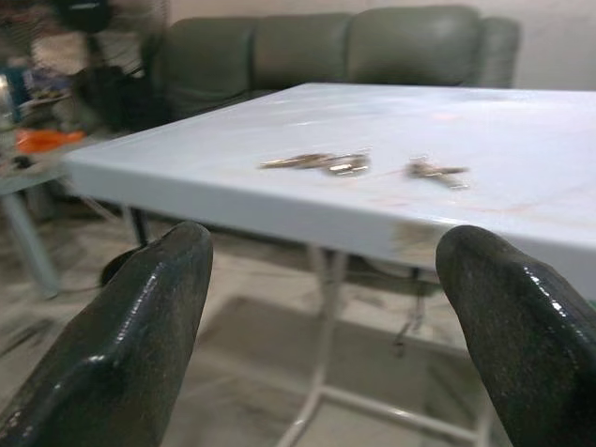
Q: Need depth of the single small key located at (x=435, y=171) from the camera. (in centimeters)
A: 35.9 cm.
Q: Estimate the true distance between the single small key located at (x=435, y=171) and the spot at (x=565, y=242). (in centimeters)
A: 13.5 cm.
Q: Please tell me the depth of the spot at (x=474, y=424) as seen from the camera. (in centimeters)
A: 88.0 cm.
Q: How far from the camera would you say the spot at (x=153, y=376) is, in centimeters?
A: 6.3 cm.
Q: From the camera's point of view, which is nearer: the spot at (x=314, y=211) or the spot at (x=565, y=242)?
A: The spot at (x=565, y=242).
